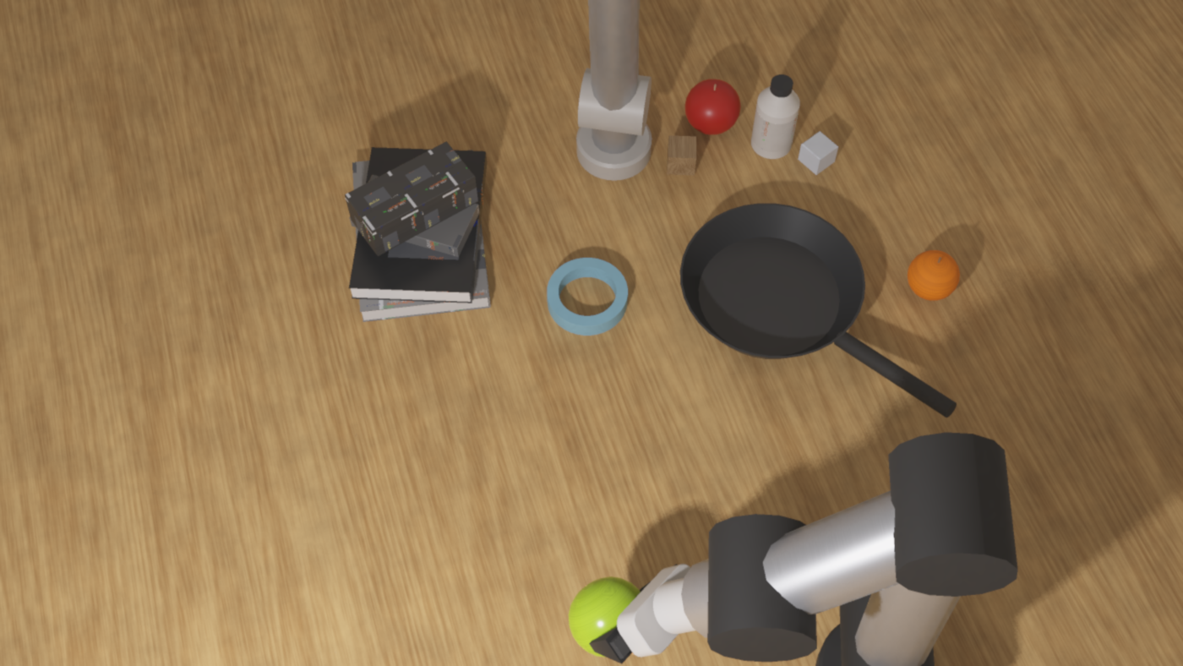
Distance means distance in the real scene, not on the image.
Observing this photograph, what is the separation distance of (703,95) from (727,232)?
20.5 cm

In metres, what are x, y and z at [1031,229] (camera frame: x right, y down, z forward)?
(0.600, -0.141, 1.850)

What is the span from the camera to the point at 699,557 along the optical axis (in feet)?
5.272

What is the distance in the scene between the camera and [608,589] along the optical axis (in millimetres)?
1392

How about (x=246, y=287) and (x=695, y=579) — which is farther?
(x=246, y=287)

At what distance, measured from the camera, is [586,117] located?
180.3 centimetres

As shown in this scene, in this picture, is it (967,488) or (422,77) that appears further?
(422,77)

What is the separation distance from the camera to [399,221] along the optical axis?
1711 millimetres

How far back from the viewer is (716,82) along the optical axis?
189.2cm

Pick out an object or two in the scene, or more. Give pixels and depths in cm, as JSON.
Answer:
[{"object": "cube", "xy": [681, 155], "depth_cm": 186.7}]

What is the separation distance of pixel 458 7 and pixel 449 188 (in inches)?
18.09

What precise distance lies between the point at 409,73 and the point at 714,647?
1.083m

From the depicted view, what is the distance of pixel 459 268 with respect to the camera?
5.761ft

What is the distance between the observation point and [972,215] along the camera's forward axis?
1862 millimetres

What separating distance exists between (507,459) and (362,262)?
0.326 m

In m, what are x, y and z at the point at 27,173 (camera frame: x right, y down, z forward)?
(-0.791, -0.223, 1.900)

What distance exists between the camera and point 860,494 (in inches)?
64.91

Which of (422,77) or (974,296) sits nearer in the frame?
(974,296)
